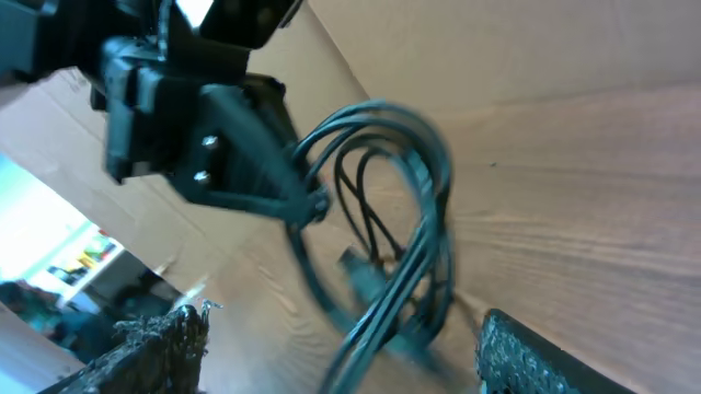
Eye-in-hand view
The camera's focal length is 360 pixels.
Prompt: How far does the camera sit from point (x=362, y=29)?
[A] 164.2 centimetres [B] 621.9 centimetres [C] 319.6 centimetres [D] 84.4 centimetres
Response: D

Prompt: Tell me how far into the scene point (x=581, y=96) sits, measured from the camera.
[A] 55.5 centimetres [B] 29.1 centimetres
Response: A

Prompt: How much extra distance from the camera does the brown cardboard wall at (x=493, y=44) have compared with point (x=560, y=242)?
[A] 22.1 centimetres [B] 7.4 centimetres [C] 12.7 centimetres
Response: A

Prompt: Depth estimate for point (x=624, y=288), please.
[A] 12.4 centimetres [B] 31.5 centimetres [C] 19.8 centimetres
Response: B

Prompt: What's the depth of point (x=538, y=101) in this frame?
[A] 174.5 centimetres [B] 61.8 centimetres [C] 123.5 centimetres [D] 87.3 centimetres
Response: B

